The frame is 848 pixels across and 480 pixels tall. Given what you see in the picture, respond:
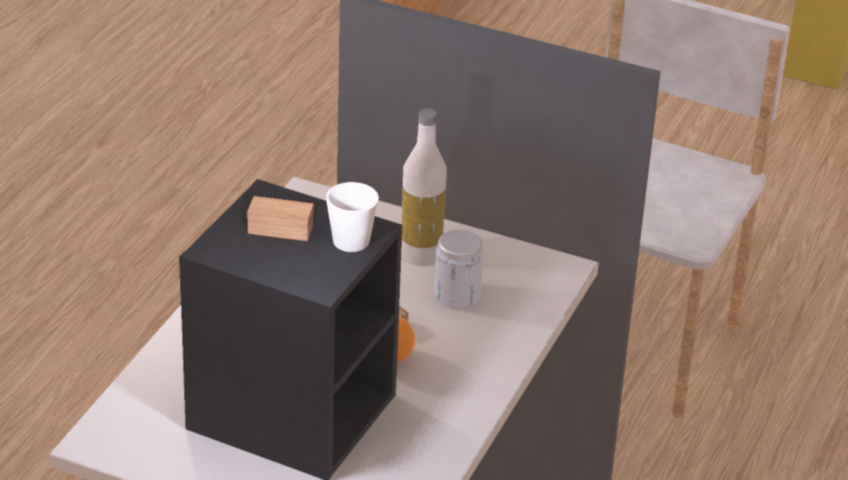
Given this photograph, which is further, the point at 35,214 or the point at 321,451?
the point at 35,214

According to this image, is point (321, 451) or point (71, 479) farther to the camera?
point (71, 479)

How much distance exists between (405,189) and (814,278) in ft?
6.490

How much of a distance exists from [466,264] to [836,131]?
8.519ft

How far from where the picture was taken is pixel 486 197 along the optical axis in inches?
163.63

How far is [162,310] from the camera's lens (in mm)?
5217

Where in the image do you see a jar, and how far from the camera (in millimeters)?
(458, 269), 3666 millimeters

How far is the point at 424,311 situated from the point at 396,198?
1.901 ft

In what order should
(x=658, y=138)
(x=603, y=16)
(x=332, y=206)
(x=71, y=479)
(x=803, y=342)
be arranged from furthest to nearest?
(x=603, y=16) > (x=658, y=138) > (x=803, y=342) > (x=71, y=479) > (x=332, y=206)

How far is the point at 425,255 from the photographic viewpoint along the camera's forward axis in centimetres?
380.6

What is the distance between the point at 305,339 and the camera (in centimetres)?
320.5

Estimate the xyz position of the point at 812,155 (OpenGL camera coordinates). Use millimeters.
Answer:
(1075, 234, -5888)

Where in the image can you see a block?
(280, 218)

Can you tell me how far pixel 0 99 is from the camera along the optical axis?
5964mm

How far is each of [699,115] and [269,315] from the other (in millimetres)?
3035

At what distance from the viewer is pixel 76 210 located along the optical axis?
554.4cm

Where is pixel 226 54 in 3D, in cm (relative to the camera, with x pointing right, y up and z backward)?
(-57.6, 54.1, -620.6)

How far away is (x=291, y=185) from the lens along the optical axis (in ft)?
13.156

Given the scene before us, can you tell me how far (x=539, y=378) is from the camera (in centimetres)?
435.2
